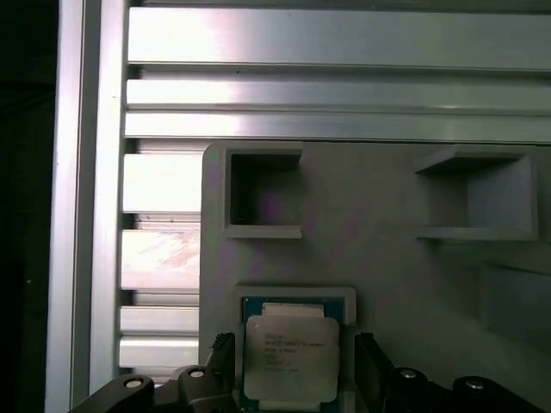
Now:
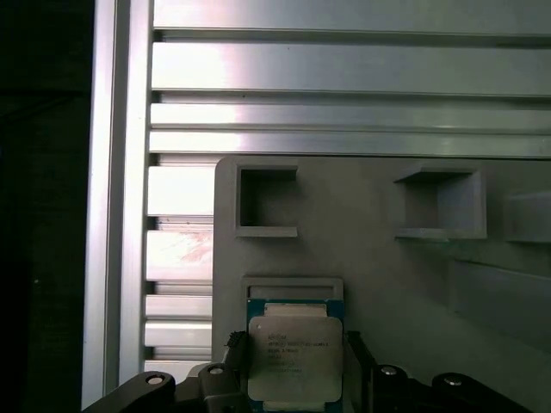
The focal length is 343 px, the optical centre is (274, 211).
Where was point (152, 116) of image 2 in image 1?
[129, 95]
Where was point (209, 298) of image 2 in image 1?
[196, 309]
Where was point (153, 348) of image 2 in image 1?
[130, 370]
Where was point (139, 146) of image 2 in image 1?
[112, 130]
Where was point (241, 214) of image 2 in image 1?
[232, 210]
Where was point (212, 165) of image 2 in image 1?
[199, 153]
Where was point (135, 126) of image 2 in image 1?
[108, 106]
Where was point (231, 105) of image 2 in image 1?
[222, 82]
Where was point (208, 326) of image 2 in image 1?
[195, 343]
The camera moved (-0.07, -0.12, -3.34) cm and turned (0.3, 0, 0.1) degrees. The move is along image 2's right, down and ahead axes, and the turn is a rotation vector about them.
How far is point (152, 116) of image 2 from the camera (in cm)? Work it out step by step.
Same point in image 1: (129, 95)
Lens distortion: small
Corrected for the turn = (129, 95) rotated by (-0.3, 0, -0.1) degrees = (129, 97)
Shift in x = 129 - 152 = -23 px
Pixels from centre = 129 - 274 = -145 px
Depth = (focal length * move right - pixels from centre * move ahead) / shift = (343 * (-0.07) - (-145) * (-3.34)) / (-23) = (-24.01 - 484.3) / (-23) = -508.31 / (-23) = 22.1 cm
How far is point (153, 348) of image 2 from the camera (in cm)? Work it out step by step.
Same point in image 1: (130, 370)
Lens distortion: small
Corrected for the turn = (130, 370) rotated by (-0.3, 0, -0.1) degrees = (130, 372)
Shift in y = 372 - 348 = 24 px
Pixels from centre = 372 - 211 = 161 px
Depth = (focal length * move down - pixels from centre * move ahead) / shift = (343 * (-0.12) - 161 * (-3.34)) / 24 = (-41.16 - (-537.74)) / 24 = 496.58 / 24 = 20.7 cm
